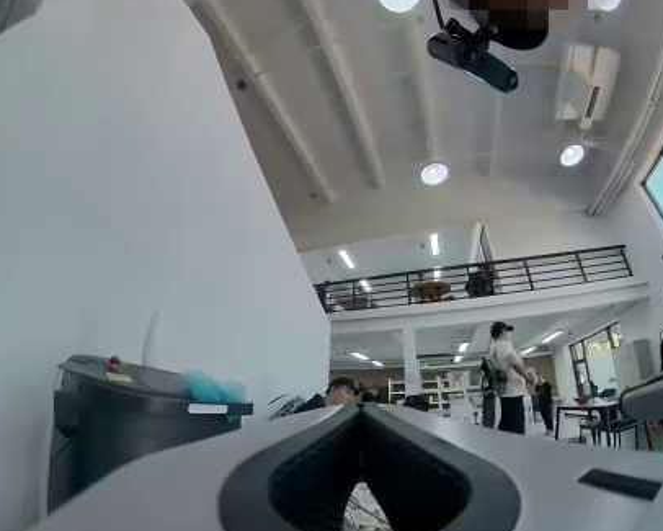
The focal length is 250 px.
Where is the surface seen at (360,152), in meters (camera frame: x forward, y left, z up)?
(5.537, -0.631, 2.657)

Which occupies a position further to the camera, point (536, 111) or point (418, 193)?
point (418, 193)

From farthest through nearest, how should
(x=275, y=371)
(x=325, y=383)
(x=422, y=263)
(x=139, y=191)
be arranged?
1. (x=422, y=263)
2. (x=325, y=383)
3. (x=275, y=371)
4. (x=139, y=191)

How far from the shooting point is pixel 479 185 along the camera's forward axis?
540.4cm

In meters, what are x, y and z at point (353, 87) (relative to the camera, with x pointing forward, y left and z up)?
(4.376, -0.366, 3.561)

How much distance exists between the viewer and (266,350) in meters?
1.997

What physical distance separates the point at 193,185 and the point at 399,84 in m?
4.596

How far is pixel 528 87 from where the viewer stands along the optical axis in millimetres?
3433

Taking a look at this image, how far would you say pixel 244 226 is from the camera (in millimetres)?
2025

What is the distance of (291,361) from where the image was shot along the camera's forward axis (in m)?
2.318

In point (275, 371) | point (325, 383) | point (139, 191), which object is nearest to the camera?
point (139, 191)

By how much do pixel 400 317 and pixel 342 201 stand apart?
344.6cm

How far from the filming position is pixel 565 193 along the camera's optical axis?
457.3cm

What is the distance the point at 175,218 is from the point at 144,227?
0.232m

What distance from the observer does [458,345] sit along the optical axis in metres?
5.536

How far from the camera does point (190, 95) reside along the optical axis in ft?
5.096

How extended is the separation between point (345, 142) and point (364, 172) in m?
0.921

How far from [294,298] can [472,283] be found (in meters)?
4.005

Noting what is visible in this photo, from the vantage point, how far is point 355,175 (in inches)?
238.26

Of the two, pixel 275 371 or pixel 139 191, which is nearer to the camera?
pixel 139 191

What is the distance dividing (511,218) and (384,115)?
377.3 cm

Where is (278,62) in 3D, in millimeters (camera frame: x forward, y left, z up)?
(3963, 1065, 3800)

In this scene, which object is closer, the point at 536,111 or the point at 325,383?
the point at 325,383
